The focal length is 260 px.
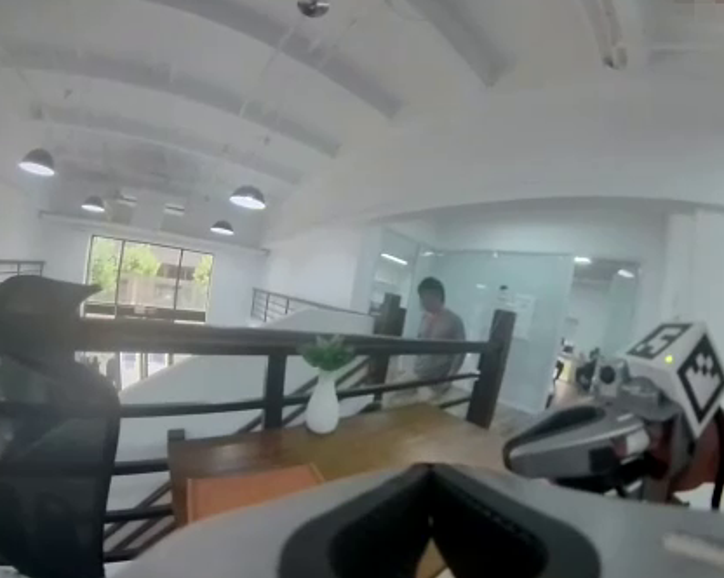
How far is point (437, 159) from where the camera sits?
2761 mm

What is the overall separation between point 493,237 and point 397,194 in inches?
79.17

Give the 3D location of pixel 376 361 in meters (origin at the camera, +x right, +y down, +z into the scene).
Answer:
(0.163, 0.864, 3.079)

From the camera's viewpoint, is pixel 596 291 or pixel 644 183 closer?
pixel 644 183

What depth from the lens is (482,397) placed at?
1782mm

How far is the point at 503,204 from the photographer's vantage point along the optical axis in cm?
204.8

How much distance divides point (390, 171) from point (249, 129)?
2.717 meters

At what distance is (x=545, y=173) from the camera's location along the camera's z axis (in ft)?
5.686

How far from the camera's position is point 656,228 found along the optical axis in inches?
83.57

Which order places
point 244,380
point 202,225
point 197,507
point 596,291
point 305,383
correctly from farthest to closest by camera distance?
1. point 202,225
2. point 596,291
3. point 305,383
4. point 244,380
5. point 197,507

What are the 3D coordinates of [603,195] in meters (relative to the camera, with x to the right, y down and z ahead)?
(1.604, -0.737, 1.340)

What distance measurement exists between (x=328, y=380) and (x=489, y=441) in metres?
0.652

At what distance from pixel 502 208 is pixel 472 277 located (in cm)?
248.1

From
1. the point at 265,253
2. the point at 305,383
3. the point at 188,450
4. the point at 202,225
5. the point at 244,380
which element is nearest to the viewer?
the point at 188,450

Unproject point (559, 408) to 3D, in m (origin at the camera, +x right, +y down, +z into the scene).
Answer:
(0.177, 0.105, 0.178)

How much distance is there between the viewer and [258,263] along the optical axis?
7512 millimetres

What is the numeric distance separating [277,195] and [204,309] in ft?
11.996

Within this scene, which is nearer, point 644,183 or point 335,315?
point 644,183

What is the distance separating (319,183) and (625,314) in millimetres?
5696

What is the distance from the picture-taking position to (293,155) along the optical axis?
501.2 centimetres

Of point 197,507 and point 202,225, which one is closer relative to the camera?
point 197,507

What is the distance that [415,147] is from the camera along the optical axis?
3.127 m

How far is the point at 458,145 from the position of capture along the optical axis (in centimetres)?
255.7
